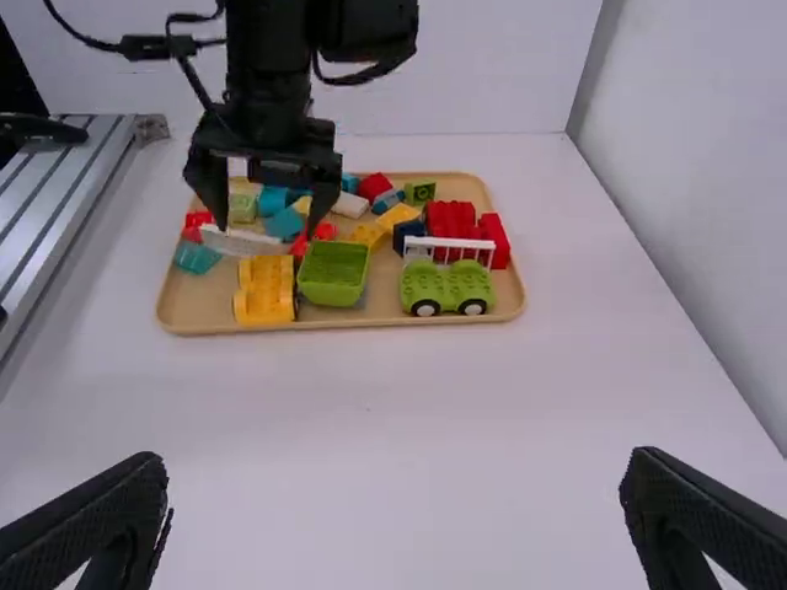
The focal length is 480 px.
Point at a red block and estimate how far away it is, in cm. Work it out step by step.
Location: (373, 184)
Edge pixels: (361, 196), (386, 177)
Size in pixels = √((386 - 361)² + (196 - 177)²) = 31 px
Actual size ≈ 4.1 cm
Depth = focal length × actual size / size in pixels = 480 × 4.1 / 31 = 63.5 cm
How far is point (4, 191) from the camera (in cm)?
56.3
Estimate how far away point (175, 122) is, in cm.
71.5
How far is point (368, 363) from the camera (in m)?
0.46
